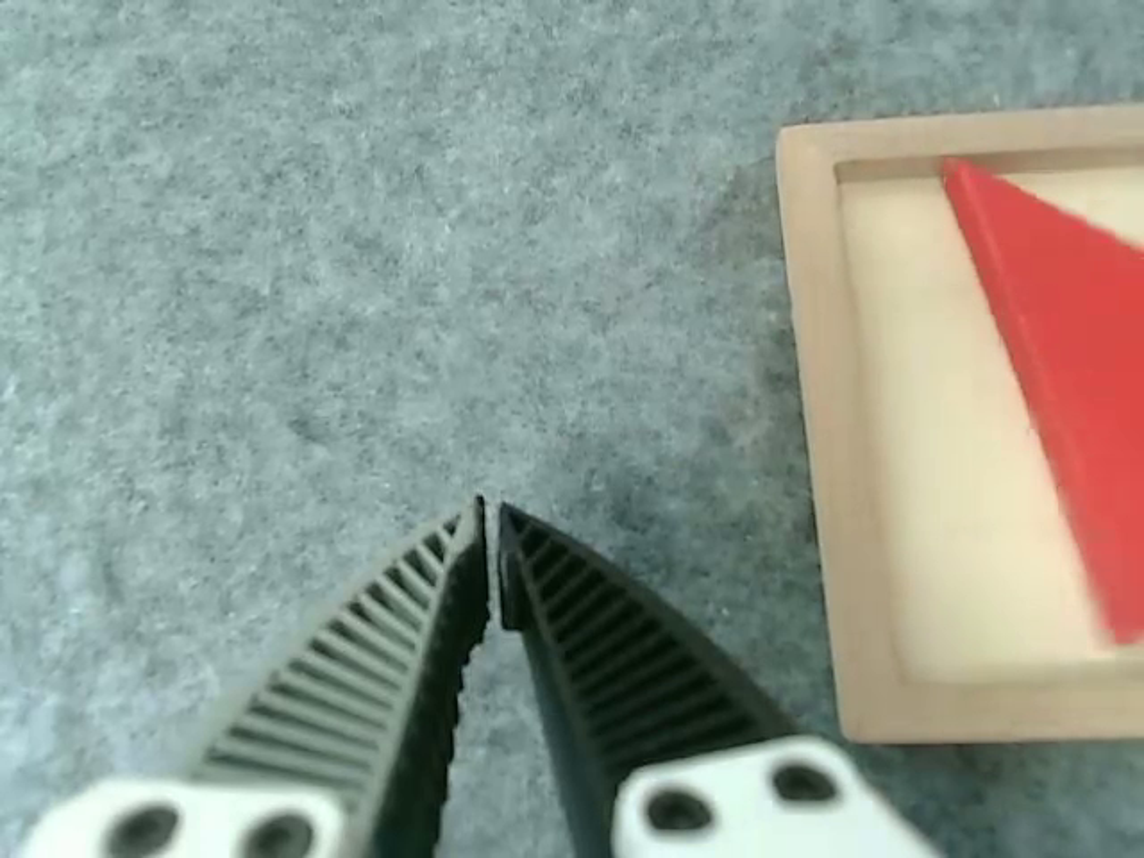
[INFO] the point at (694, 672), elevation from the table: 6 centimetres
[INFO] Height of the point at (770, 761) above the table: 8 centimetres
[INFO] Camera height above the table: 16 centimetres
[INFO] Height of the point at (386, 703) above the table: 7 centimetres
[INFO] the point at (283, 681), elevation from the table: 6 centimetres
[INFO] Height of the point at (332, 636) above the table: 6 centimetres
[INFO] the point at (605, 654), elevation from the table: 6 centimetres
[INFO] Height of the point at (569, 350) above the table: 0 centimetres
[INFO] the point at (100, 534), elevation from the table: 0 centimetres
